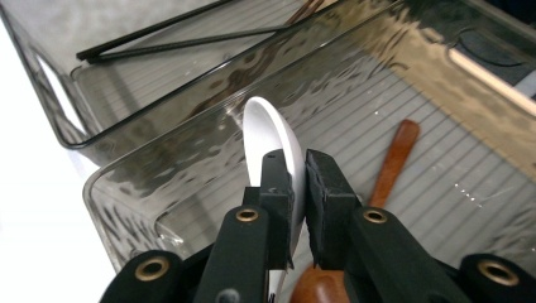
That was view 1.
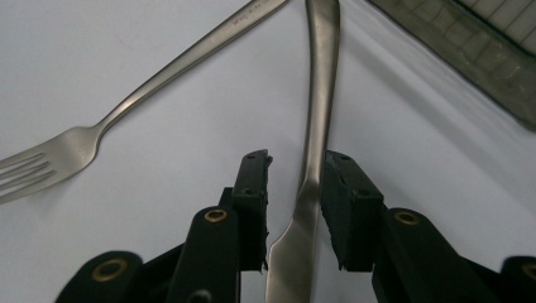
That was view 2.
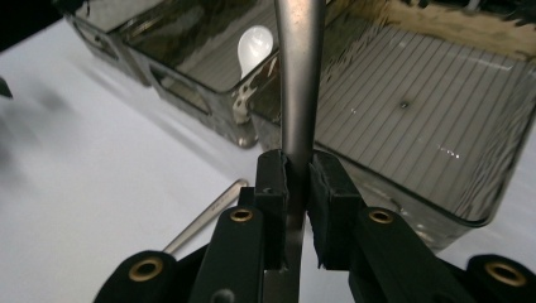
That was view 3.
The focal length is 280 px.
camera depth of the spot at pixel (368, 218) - 6.8 centimetres
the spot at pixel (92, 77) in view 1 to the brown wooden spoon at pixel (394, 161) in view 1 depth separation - 5.5 centimetres
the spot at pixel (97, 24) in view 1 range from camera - 24.2 centimetres
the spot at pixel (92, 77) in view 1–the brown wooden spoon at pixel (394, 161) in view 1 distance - 27.3 centimetres
